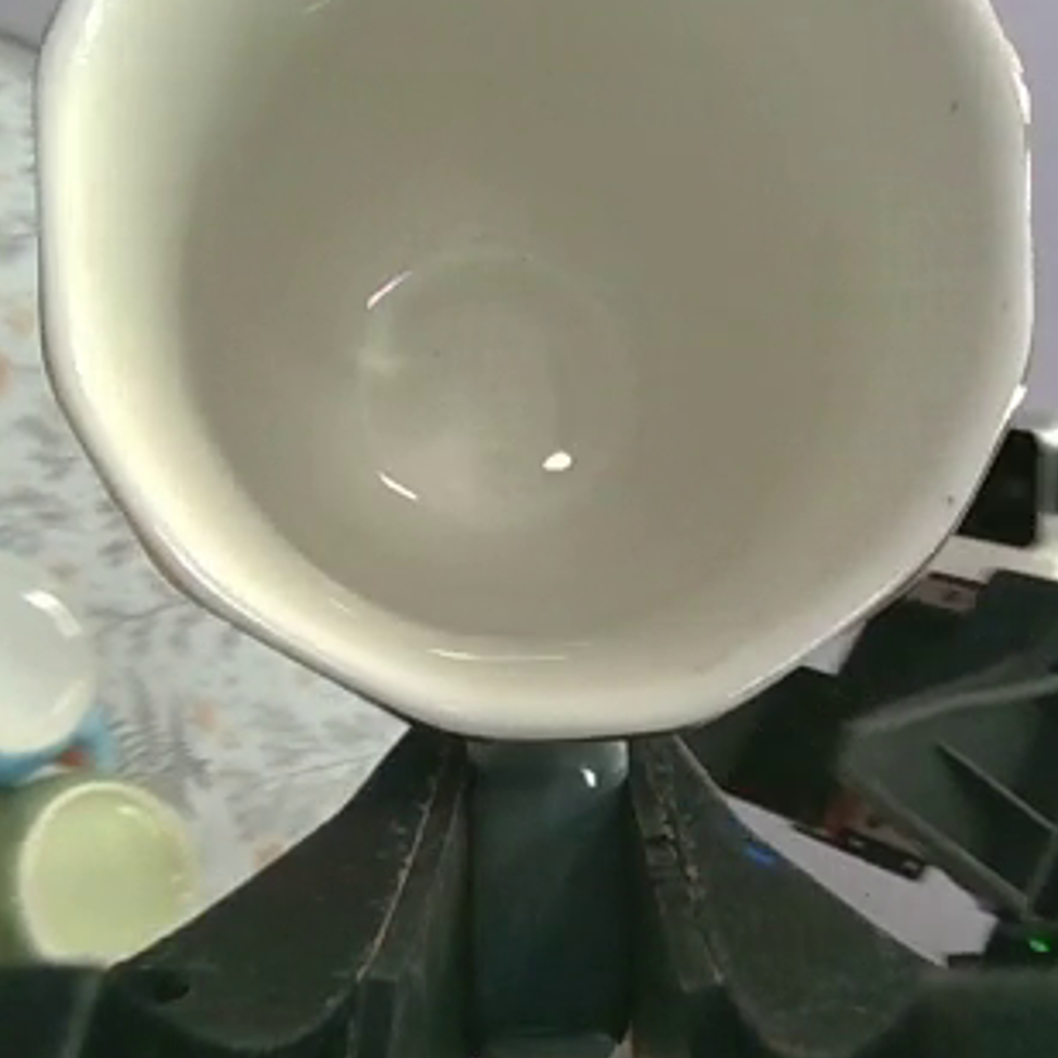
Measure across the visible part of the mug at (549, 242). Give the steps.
True size ≈ 8.1 cm
Opposite edges: (42, 242), (1028, 242)
Apparent size = 1028 − 42 = 986 px
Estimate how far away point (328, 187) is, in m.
0.140
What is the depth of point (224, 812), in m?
0.648
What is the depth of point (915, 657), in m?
0.434
